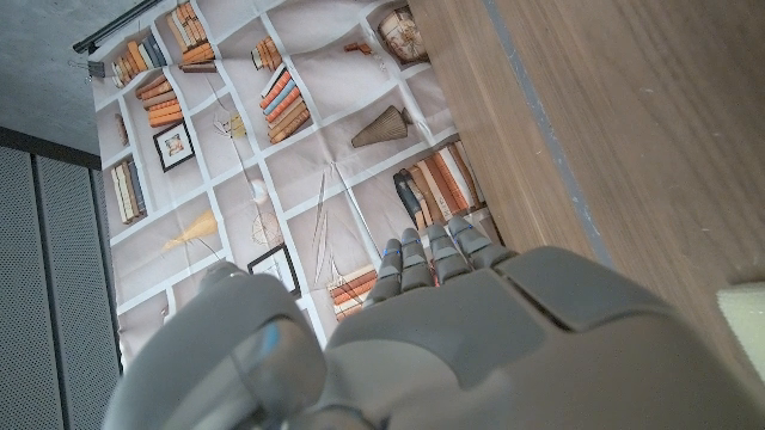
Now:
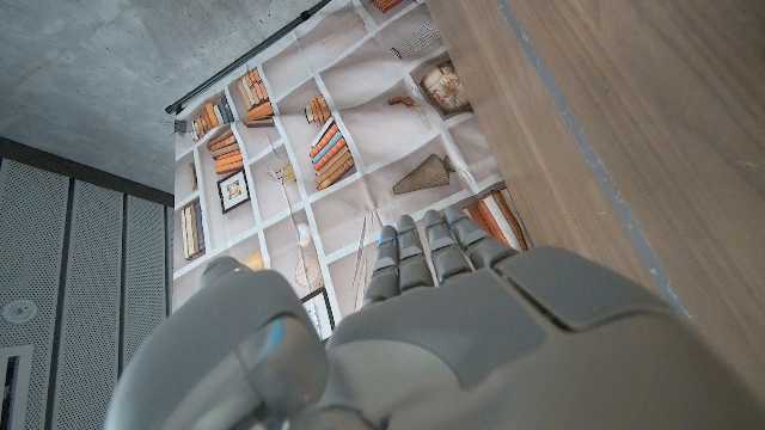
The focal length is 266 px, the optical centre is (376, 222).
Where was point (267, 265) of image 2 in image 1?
[220, 225]
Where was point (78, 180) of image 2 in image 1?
out of view
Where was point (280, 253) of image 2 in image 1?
[234, 212]
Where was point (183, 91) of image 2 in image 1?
[94, 25]
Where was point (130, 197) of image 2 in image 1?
[40, 158]
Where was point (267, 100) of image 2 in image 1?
[205, 42]
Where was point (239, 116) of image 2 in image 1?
[173, 59]
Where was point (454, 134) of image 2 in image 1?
[412, 85]
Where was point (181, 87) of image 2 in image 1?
[90, 20]
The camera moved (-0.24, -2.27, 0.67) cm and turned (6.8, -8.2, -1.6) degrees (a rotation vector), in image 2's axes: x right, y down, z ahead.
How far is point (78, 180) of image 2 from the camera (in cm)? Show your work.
Match in image 1: out of view, so can't triangulate
Estimated depth ≈ 119.9 cm
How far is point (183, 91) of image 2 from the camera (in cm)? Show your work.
Match in image 1: (94, 25)
Lens distortion: small, but non-square pixels can throw off triangulation
Estimated depth ≈ 104.9 cm
